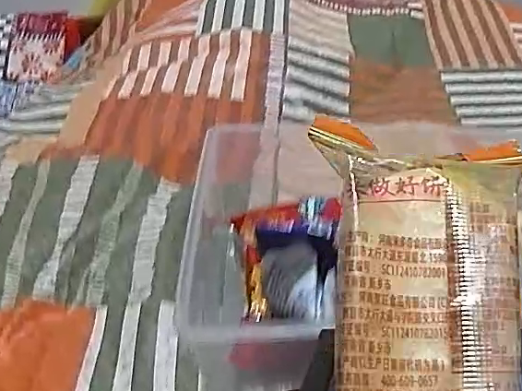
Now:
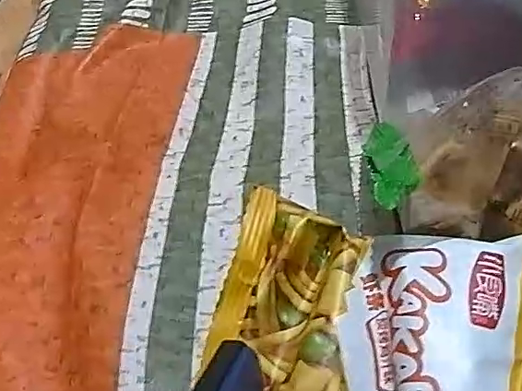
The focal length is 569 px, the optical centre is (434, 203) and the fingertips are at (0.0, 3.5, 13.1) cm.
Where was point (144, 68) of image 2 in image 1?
[50, 342]
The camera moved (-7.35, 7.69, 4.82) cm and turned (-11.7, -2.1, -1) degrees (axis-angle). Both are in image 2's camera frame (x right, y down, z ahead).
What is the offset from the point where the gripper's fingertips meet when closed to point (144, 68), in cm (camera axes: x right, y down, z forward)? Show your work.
Same point in image 1: (50, 342)
Lens distortion: too large to triangulate
Depth by eye ≈ 21.6 cm
Right of the camera ≈ -12.4 cm
Down from the camera ≈ -5.8 cm
Offset = (right, down, depth) − fingertips = (-12.4, -5.8, 21.6) − (0.0, 3.5, 13.1) = (-12.4, -9.3, 8.5) cm
Between the fingers? no
